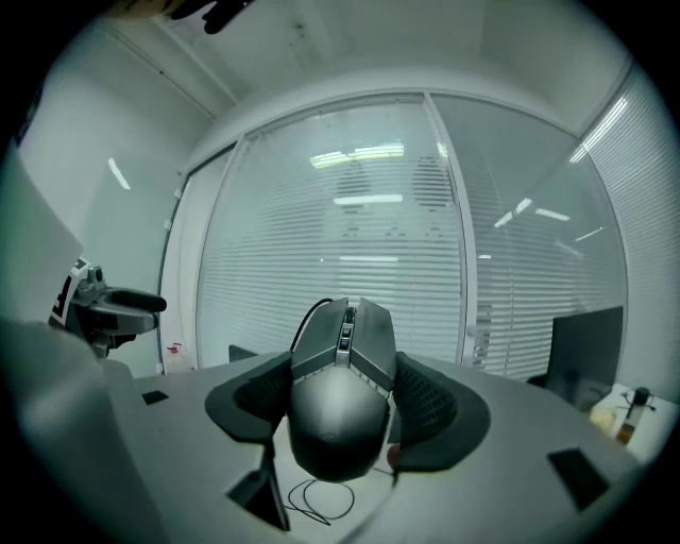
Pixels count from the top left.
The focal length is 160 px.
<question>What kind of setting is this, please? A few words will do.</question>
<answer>An office-like room with glass partitions</answer>
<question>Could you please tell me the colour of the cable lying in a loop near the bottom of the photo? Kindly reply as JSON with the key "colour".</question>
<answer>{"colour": "black"}</answer>
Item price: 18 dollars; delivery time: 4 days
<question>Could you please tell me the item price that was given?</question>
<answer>The item price is 18 dollars.</answer>
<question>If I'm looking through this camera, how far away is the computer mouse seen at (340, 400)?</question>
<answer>~7.8 centimeters</answer>
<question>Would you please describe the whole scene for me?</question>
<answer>A wide, round fisheye view shows a dark computer mouse held between two black gripper fingers. Behind it are glass partitions with horizontal blinds and reflections of ceiling lights. A dark screen stands at the right, and a grey and black mechanical device is visible at the left.</answer>
